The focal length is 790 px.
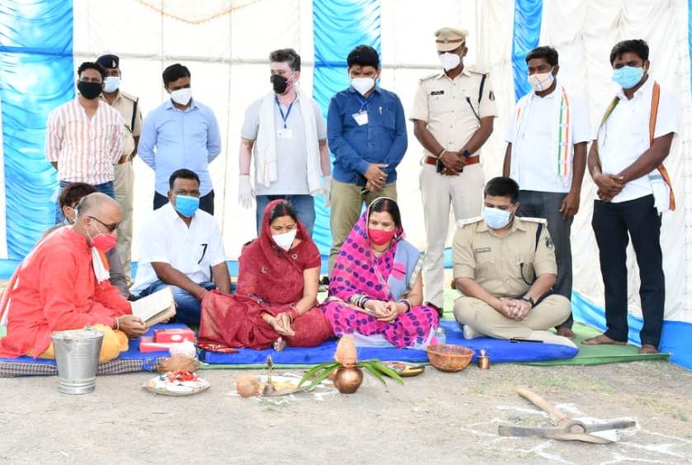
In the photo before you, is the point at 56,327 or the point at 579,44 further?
the point at 579,44

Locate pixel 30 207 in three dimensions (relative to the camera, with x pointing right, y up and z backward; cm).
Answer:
(-300, 24, -754)

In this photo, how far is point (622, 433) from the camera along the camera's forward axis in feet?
10.7

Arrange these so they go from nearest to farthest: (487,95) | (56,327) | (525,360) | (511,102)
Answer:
(56,327)
(525,360)
(487,95)
(511,102)

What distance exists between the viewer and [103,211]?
398 centimetres

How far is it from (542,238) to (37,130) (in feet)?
16.3

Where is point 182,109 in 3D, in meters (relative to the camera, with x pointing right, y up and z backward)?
(-1.18, 0.89, -5.73)

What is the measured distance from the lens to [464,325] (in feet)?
15.9

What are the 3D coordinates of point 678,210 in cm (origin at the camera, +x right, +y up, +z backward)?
(195, 13, -465)

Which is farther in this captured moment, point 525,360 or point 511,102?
point 511,102

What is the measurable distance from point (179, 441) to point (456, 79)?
3.38 m

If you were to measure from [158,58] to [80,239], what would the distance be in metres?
4.24

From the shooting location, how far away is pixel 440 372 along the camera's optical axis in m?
4.23

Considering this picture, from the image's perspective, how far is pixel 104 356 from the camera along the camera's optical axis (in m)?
4.02

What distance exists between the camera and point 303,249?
4.78 metres

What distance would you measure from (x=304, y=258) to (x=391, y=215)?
59 cm

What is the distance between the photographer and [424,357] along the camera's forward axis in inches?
174

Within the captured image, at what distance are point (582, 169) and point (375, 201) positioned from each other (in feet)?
4.59

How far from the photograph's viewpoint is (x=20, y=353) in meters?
4.02

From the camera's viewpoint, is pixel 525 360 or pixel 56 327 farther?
pixel 525 360

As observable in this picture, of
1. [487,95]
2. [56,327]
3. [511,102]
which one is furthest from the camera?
[511,102]

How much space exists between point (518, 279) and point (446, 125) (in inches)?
49.5

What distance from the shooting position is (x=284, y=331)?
442 cm
